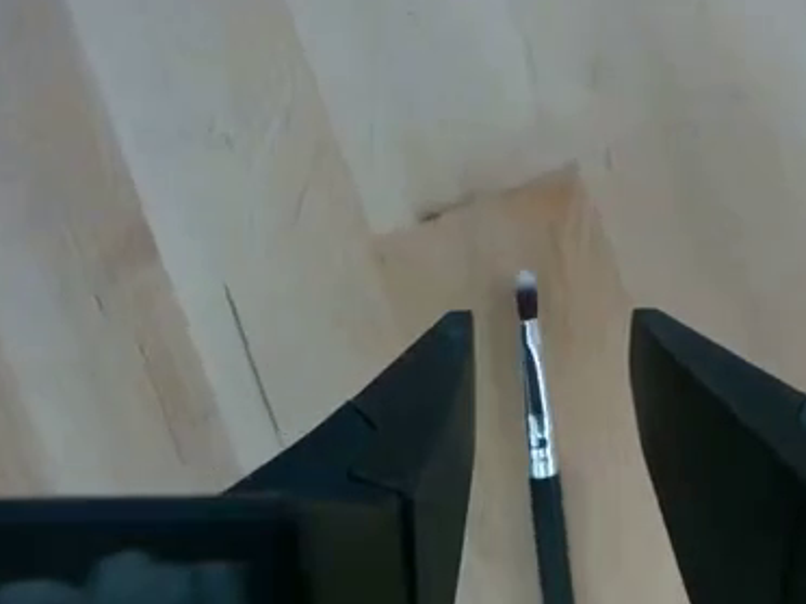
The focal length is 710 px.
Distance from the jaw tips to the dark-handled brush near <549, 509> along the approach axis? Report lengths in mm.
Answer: 13 millimeters
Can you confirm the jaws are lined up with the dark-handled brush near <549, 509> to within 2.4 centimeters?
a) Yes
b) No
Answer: b) No
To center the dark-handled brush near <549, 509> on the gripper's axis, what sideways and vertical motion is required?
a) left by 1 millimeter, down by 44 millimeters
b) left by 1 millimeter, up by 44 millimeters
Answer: a) left by 1 millimeter, down by 44 millimeters
